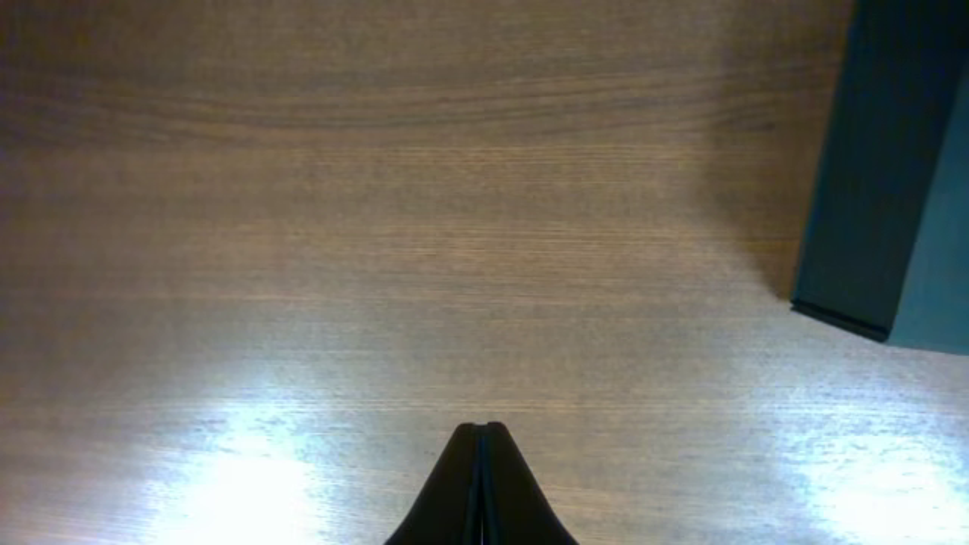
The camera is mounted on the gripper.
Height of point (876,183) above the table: 5 centimetres
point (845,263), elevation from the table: 4 centimetres
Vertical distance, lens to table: 30 centimetres
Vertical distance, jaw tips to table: 21 centimetres
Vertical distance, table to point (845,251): 4 centimetres
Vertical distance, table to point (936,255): 9 centimetres
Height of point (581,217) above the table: 0 centimetres
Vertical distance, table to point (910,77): 5 centimetres
